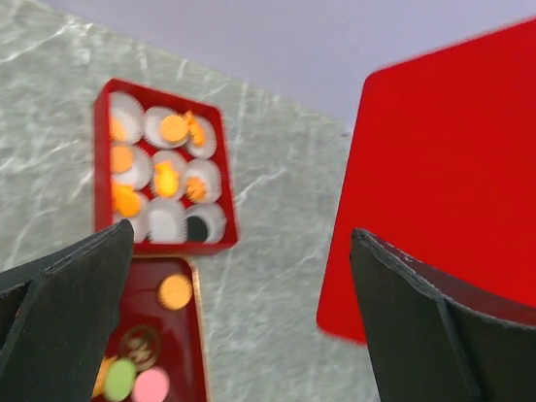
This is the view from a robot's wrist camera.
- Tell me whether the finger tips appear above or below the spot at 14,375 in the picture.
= above
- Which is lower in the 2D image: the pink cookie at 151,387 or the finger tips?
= the pink cookie at 151,387
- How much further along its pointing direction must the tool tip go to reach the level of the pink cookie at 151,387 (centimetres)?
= 2.5
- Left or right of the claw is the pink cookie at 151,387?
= left
